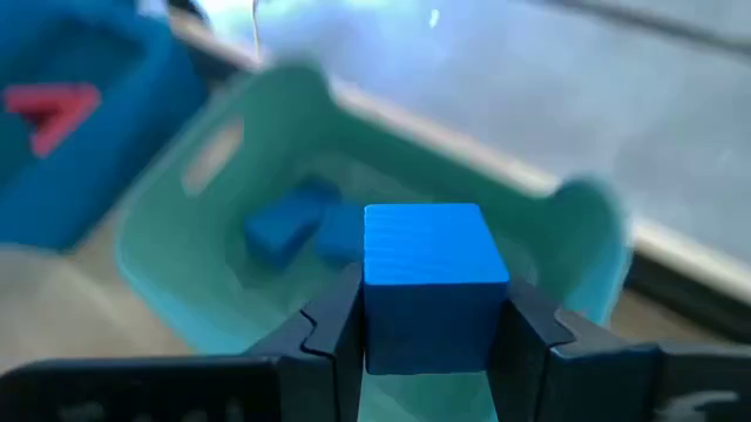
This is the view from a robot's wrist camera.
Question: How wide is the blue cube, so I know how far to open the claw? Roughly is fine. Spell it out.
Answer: thirty millimetres

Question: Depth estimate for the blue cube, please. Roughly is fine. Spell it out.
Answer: seventy-eight millimetres

